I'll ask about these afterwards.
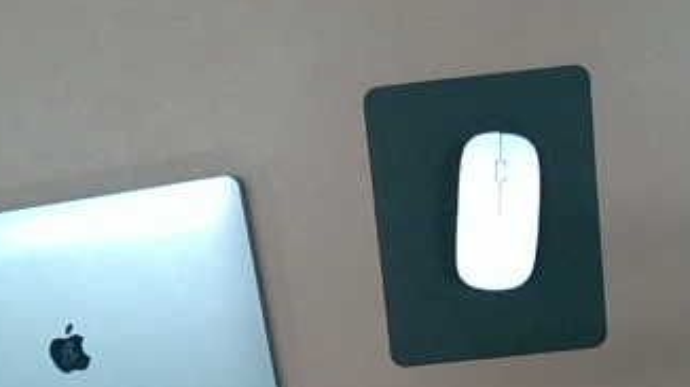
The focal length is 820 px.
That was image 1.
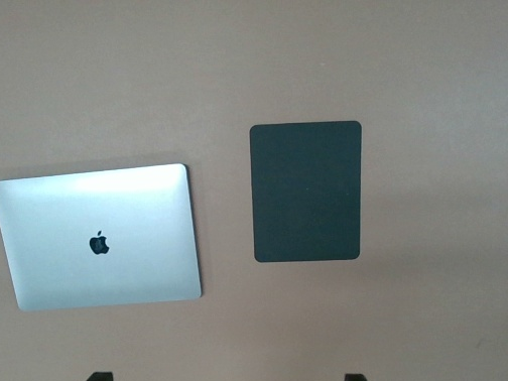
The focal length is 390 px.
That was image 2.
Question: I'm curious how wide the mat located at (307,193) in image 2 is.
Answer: About 0.163 metres.

